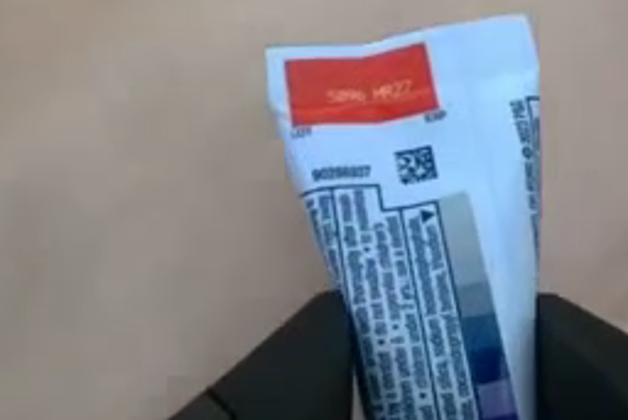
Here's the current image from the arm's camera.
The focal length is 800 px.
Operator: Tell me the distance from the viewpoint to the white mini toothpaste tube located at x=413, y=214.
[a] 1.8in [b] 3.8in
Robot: [b] 3.8in
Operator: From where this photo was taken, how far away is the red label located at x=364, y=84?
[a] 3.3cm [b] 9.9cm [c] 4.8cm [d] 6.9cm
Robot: [b] 9.9cm
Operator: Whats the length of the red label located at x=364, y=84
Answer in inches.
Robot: 0.7in
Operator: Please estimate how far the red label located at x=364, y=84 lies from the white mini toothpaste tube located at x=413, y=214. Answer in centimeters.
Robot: 1.7cm
